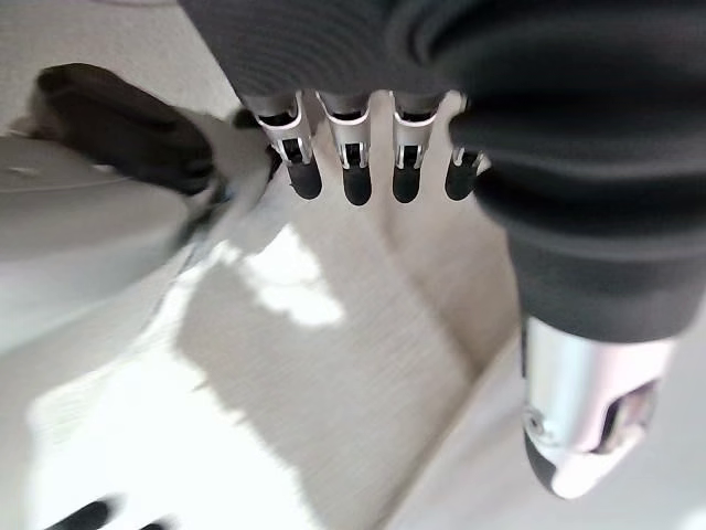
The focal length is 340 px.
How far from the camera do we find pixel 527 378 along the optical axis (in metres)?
0.10

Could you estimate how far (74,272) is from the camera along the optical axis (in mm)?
191

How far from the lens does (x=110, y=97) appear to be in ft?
0.68

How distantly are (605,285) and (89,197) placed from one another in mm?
242

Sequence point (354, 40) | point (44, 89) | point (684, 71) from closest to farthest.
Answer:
point (684, 71) → point (354, 40) → point (44, 89)

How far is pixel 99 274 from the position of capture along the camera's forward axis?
0.20m

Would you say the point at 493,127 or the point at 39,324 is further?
the point at 39,324

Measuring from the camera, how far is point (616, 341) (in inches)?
3.18

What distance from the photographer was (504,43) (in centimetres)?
6.2

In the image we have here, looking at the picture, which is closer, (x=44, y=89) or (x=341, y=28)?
(x=341, y=28)

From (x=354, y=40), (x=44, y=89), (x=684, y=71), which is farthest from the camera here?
(x=44, y=89)

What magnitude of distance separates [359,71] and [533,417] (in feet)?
0.40

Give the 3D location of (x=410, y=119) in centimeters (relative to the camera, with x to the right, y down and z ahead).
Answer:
(2.2, -6.8, 14.3)

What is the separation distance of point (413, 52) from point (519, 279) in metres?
0.06

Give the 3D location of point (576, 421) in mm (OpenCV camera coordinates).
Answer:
(73, 46, 116)

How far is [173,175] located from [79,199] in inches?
2.08

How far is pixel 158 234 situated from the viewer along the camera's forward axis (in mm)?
217

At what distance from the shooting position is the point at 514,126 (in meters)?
0.07

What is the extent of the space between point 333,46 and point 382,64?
0.01 meters

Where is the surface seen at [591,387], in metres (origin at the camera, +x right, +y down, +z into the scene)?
(0.065, 0.029, 0.096)

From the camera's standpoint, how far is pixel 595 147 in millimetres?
61

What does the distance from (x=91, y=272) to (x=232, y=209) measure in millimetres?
154

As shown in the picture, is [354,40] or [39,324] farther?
[39,324]
